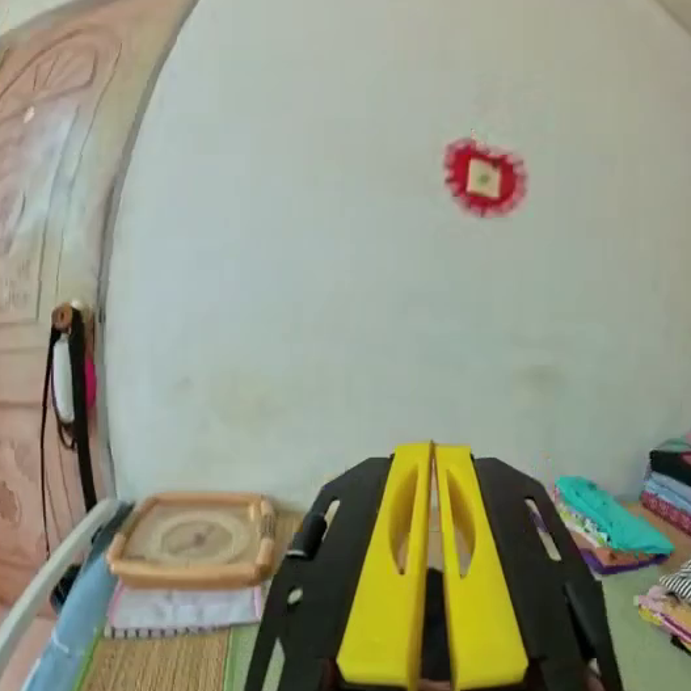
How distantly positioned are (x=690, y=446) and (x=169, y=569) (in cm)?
213.8

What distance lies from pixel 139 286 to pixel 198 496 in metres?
0.74

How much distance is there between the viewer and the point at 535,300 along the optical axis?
1324 millimetres

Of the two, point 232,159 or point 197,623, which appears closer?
point 197,623

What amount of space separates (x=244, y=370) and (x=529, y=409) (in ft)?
3.59

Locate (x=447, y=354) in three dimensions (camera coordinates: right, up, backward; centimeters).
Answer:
(36.3, -2.5, -129.2)

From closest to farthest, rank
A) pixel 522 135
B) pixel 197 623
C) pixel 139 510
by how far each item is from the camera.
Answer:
pixel 197 623 → pixel 139 510 → pixel 522 135

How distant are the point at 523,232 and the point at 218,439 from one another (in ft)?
4.39

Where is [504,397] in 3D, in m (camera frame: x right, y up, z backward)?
(0.613, -0.186, -1.328)

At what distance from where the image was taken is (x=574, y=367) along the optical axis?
53.63 inches

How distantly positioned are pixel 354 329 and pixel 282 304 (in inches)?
9.84

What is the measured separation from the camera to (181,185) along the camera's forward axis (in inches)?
46.46

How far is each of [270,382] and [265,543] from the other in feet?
1.68

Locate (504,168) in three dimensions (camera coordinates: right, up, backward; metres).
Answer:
(0.549, 0.710, -1.274)

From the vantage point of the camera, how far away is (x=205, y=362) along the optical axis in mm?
1209

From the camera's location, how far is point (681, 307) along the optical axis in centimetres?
143.3

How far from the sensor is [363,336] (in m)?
1.25

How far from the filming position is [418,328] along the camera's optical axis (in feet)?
4.18

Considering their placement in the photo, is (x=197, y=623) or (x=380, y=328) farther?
(x=380, y=328)

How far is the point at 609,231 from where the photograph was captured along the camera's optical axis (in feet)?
4.42

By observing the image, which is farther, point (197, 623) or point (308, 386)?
point (308, 386)

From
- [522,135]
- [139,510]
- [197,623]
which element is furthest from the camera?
[522,135]

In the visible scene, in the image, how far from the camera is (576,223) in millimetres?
1325
